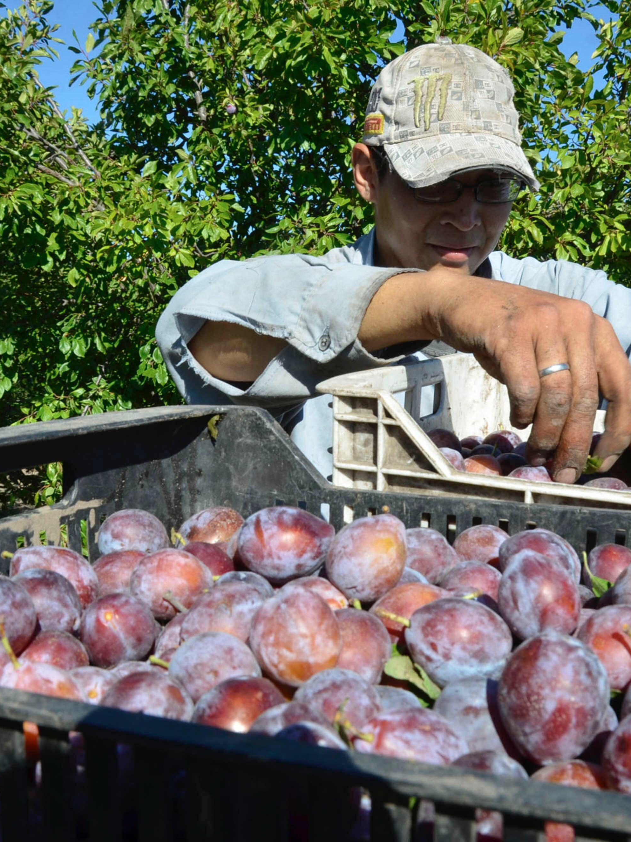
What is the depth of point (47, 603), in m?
0.46
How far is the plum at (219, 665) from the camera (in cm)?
40.4
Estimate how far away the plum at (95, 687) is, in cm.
40.4
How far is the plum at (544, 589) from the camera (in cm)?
43.9
